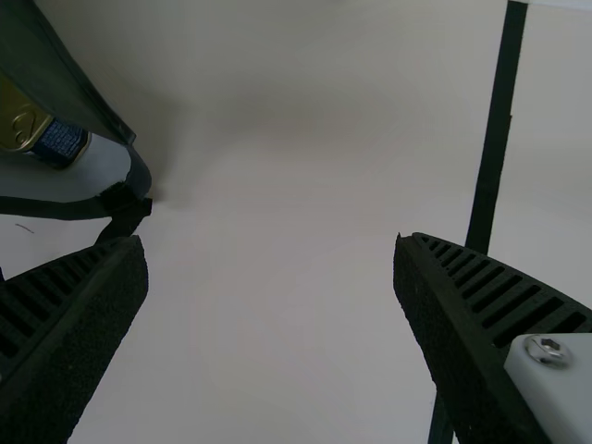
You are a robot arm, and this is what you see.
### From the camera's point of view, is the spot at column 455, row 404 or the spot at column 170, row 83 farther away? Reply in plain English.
The more distant is the spot at column 170, row 83.

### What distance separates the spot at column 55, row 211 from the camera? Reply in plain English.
It's about 280 mm away.

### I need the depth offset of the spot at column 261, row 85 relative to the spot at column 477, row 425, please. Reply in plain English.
It's 284 mm deeper.

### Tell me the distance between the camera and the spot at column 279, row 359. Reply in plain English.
I'd say 301 mm.

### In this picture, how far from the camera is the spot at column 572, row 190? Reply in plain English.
Depth: 304 mm.

